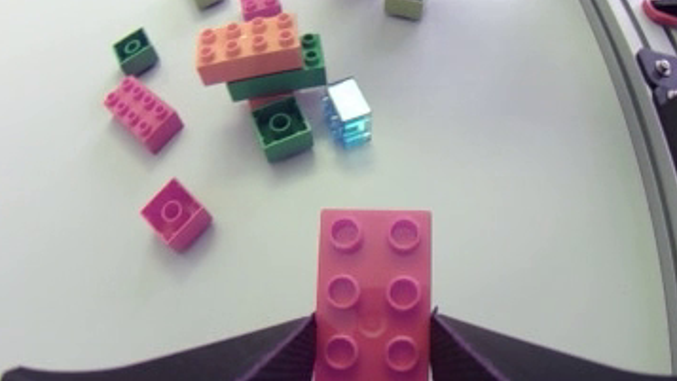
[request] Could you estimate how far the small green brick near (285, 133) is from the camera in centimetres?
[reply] about 26 cm
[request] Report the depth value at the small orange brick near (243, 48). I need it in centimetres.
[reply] about 23 cm
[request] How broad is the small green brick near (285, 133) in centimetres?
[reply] about 3 cm
